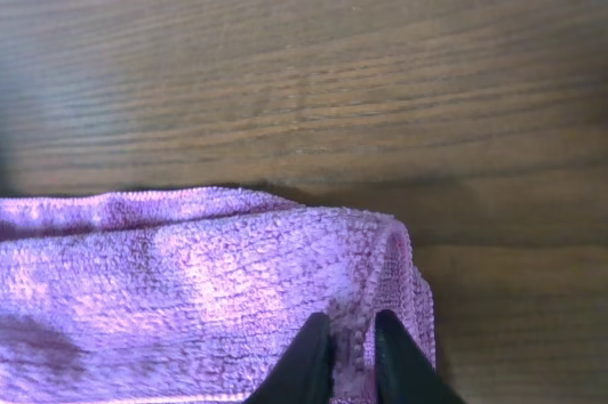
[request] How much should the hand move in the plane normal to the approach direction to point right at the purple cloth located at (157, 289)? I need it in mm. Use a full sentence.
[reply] The gripper should go 80 millimeters to the left and 26 millimeters down.
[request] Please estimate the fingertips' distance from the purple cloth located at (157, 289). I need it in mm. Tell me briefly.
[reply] The purple cloth sits 100 millimeters from the gripper's fingertips.
